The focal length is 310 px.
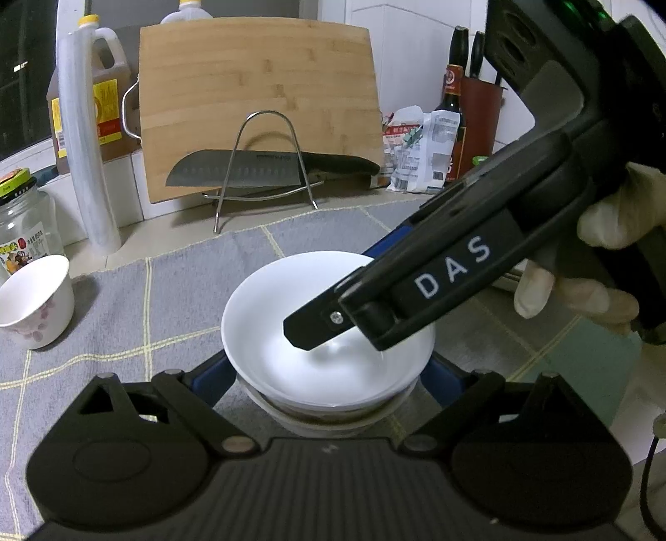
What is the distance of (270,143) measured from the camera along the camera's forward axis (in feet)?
1.233

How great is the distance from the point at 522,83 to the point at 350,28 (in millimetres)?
412

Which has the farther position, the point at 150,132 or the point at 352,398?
the point at 150,132

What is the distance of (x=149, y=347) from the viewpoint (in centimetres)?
22.3

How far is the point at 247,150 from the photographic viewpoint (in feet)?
1.158

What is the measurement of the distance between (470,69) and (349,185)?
0.386 meters

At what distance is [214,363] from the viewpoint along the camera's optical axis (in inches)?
4.71

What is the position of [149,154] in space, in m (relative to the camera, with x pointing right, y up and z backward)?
(-0.217, 0.150, -0.309)

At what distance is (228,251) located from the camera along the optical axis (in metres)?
0.341

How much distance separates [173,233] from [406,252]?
387 millimetres

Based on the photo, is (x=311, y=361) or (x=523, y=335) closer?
(x=311, y=361)

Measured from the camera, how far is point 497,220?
6.3 cm

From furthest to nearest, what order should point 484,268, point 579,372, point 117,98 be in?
point 117,98 → point 579,372 → point 484,268

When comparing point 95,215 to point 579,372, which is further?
point 95,215

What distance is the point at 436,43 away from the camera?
0.476 meters

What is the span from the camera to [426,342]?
5.39 inches

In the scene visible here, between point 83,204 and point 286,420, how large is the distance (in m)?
0.365

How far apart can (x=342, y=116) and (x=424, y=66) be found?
10.77 inches

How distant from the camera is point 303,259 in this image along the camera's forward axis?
0.631 feet

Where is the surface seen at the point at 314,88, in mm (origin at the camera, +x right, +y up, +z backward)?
(-21, 270, -381)

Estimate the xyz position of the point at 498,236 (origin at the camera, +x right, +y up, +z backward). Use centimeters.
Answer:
(3.9, 1.0, -6.4)

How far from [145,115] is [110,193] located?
0.462 ft

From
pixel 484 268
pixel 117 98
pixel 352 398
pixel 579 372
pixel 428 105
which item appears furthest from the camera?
pixel 428 105
